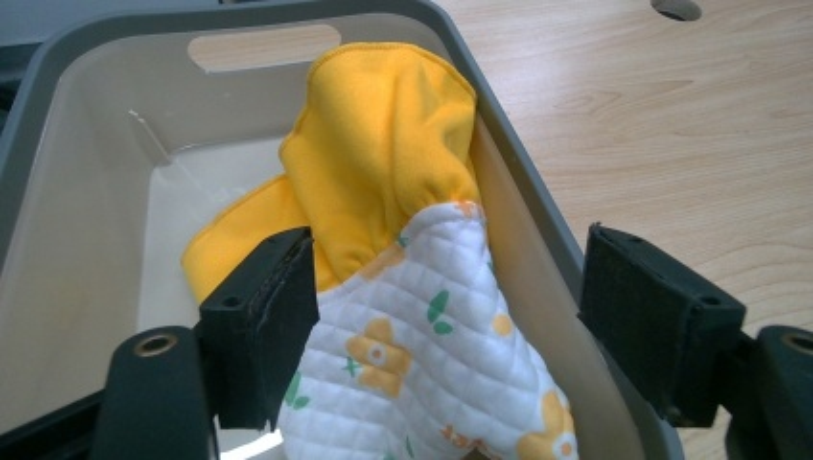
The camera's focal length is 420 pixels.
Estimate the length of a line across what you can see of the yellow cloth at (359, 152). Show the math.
Physical size ≈ 16.1 cm
Edges: (182, 259), (470, 86)
Apparent size = √((470 - 182)² + (259 - 86)²) = 336 px
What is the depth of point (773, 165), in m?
0.295
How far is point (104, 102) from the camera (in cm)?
21.6
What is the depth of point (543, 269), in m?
0.156
